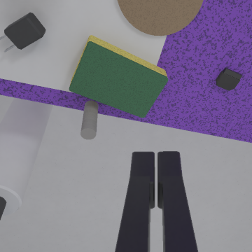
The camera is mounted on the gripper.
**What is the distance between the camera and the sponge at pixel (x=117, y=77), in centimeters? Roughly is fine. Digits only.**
32

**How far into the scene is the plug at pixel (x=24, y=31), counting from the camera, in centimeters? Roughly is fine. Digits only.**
29

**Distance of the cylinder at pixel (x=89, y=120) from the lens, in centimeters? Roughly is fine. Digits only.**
33

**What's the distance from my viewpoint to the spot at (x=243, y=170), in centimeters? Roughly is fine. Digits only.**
189

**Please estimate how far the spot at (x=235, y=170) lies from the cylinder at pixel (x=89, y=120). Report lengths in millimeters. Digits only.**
1821

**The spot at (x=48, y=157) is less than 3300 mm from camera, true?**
Yes

